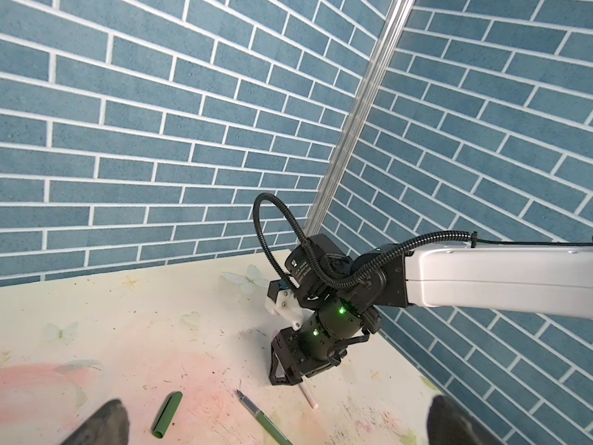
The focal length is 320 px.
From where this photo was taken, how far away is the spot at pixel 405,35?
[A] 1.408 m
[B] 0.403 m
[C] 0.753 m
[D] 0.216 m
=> [C]
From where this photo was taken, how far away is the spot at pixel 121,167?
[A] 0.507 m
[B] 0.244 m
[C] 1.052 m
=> [A]
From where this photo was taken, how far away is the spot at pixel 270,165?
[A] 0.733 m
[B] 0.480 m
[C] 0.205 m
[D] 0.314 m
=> [A]
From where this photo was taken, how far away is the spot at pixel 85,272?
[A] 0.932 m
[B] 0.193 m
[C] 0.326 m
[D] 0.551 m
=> [D]
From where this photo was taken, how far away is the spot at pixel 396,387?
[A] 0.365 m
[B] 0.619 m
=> [B]
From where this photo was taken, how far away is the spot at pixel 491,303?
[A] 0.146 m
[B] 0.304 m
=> [B]
